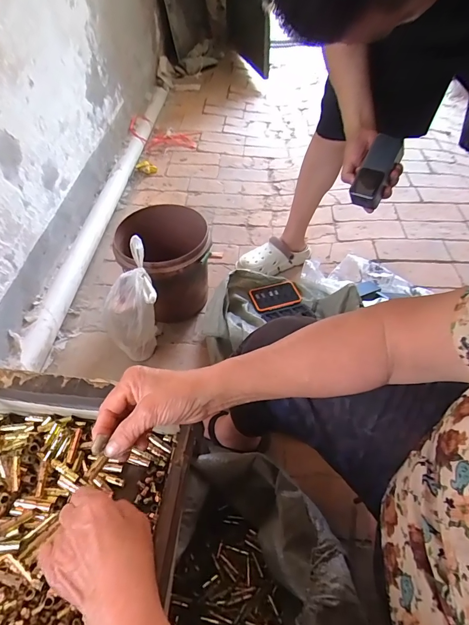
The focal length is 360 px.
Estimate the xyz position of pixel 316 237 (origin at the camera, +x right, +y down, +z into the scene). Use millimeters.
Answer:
(306, -281, 1347)

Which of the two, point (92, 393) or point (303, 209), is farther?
point (303, 209)

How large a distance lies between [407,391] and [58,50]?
1.30 metres

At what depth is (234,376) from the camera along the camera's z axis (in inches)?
14.69

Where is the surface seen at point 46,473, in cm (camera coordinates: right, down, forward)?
(-21.2, 18.2, 40.7)

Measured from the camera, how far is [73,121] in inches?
47.11

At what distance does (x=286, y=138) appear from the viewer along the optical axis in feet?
6.49

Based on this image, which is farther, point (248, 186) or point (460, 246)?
point (248, 186)

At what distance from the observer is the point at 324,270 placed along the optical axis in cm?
122.3

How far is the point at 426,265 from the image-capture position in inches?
45.80

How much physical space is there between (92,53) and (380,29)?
4.240 feet

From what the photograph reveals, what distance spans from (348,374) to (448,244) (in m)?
1.07

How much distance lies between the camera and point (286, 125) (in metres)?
2.12

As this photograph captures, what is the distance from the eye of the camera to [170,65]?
2.09m

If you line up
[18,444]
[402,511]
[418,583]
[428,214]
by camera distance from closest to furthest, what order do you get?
1. [418,583]
2. [402,511]
3. [18,444]
4. [428,214]

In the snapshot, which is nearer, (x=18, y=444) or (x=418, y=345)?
(x=418, y=345)

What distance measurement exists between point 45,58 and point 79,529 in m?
1.21

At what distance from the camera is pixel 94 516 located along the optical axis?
310 millimetres

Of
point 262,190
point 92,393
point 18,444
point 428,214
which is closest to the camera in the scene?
point 18,444

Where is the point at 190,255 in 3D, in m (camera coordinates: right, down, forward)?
(-0.116, -0.149, 0.938)

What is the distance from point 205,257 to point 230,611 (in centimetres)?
72.9

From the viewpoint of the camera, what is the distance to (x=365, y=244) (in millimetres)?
1278

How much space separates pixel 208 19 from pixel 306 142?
2.929 ft
